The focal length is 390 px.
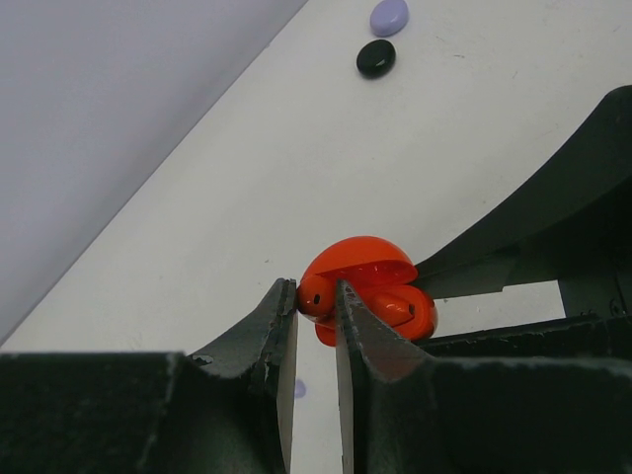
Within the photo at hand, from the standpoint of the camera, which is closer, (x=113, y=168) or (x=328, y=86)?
(x=328, y=86)

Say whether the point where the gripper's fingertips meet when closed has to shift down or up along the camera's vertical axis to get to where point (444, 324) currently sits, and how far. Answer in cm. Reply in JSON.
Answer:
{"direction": "down", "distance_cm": 5.7}

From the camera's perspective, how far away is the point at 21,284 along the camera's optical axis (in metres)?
0.64

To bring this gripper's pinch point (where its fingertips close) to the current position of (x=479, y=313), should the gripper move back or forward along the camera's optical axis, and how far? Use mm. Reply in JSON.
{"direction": "forward", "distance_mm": 186}

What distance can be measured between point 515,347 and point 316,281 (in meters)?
0.07

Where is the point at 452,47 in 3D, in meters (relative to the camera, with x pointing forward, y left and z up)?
(0.440, -0.156, 0.221)

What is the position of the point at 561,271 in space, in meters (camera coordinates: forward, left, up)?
(0.145, -0.093, -0.011)

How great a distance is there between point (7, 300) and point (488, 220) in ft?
2.55

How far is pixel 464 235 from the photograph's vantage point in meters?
0.14

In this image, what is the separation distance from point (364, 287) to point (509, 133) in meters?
0.31

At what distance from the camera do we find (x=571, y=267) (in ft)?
0.46

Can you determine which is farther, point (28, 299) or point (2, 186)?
point (28, 299)

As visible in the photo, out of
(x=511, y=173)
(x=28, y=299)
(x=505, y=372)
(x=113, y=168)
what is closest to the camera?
(x=505, y=372)

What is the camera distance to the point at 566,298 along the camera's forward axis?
0.15m

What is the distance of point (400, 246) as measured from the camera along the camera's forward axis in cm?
38.9

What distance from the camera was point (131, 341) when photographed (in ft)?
1.70

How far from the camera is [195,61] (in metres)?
0.57

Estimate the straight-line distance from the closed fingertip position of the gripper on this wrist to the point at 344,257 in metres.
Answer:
0.02

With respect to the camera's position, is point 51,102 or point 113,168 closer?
point 51,102

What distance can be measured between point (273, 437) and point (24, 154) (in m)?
0.60

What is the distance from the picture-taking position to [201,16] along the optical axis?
0.54m

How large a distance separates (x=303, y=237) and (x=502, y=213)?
331 millimetres

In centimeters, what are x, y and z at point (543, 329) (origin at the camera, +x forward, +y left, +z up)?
(10.5, -6.2, -2.4)

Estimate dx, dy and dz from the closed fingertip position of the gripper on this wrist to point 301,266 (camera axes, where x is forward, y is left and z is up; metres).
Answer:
(0.285, 0.017, -0.010)

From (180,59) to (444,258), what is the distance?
552 mm

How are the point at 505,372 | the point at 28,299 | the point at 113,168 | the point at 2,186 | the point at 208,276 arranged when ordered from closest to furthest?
the point at 505,372 → the point at 208,276 → the point at 2,186 → the point at 113,168 → the point at 28,299

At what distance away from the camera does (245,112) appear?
22.33 inches
